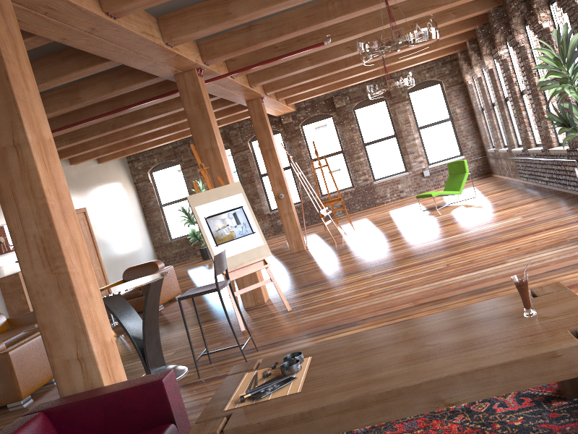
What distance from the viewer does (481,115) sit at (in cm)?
1589

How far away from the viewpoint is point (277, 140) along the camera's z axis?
17.4 metres

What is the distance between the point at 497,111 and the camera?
13355 millimetres

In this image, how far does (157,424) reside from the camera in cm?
350

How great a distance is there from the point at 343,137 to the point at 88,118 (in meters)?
9.01

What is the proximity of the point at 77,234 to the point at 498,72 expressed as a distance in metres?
11.0

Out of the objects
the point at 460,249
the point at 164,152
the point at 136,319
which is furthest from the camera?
the point at 164,152

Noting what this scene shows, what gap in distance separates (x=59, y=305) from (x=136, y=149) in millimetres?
12475

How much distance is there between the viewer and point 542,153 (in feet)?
34.9

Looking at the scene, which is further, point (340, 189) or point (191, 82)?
point (340, 189)

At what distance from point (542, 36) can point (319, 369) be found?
7.42 metres

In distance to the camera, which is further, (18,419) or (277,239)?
(277,239)

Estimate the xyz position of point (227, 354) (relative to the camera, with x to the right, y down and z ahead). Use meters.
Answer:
(-0.58, 1.30, 6.14)

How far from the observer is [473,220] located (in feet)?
32.3

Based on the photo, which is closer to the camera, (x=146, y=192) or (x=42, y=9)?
(x=42, y=9)

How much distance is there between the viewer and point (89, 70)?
22.1 feet

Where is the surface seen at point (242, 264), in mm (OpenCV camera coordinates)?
(-519, 526, 7169)

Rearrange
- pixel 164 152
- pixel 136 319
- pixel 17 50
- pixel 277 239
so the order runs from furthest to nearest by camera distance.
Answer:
pixel 164 152
pixel 277 239
pixel 136 319
pixel 17 50

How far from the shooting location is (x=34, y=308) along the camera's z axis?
149 inches

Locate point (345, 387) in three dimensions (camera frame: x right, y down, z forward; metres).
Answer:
(0.23, 0.69, 2.64)

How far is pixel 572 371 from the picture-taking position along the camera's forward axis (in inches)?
93.1

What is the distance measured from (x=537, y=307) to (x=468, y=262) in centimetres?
415

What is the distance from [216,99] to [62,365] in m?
7.97
